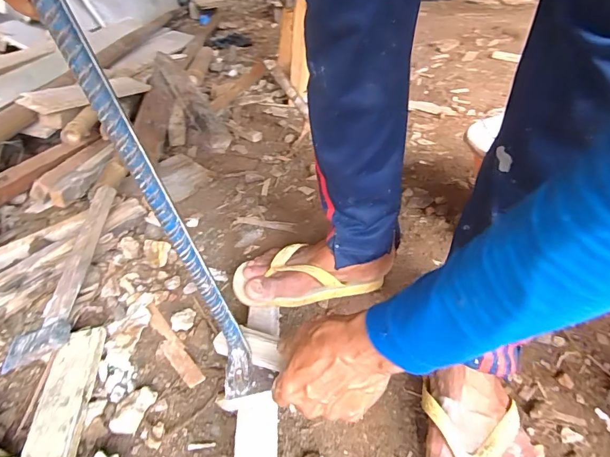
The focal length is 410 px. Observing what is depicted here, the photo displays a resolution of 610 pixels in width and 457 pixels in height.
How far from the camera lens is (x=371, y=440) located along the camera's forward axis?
486 millimetres

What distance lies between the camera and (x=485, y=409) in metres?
0.453

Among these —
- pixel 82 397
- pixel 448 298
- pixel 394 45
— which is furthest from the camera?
pixel 82 397

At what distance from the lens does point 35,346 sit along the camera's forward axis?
0.547 metres

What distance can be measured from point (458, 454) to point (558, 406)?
0.173m

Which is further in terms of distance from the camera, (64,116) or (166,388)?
(64,116)

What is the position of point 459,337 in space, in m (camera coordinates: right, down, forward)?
(0.095, 0.067, 0.265)

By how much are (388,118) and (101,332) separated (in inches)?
18.82

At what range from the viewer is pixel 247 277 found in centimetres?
57.5

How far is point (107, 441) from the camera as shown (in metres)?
0.495

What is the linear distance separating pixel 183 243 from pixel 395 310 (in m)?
0.187

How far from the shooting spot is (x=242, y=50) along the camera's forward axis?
5.812 feet

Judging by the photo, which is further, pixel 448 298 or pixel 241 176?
pixel 241 176

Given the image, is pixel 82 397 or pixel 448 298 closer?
pixel 448 298

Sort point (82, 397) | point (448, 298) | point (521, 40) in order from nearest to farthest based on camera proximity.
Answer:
point (448, 298)
point (82, 397)
point (521, 40)

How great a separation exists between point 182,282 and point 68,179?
0.378 m

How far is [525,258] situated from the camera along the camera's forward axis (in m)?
0.214

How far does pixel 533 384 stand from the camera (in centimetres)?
53.4

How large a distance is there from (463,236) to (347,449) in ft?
0.888

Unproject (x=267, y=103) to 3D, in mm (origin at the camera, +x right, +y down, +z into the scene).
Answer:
(-119, -399, 1283)

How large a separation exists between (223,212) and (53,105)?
42.9 centimetres

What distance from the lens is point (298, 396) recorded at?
0.364 meters

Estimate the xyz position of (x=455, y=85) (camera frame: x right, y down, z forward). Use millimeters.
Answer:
(481, -460, 1317)
